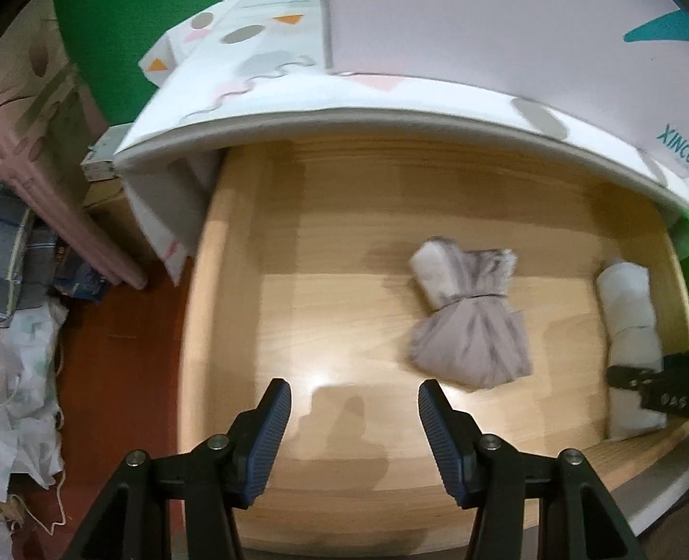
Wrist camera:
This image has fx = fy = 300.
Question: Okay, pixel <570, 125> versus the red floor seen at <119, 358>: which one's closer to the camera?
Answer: Pixel <570, 125> is the nearer one.

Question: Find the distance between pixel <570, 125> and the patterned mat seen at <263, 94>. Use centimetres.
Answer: About 13.8 centimetres.

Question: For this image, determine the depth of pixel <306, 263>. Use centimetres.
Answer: Its depth is about 21.4 centimetres.

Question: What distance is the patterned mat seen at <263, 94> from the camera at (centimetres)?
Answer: I'd estimate 9.8 centimetres.

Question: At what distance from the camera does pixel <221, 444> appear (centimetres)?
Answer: About 6.9 centimetres from the camera.

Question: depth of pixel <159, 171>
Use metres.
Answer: I'd say 0.117 metres.

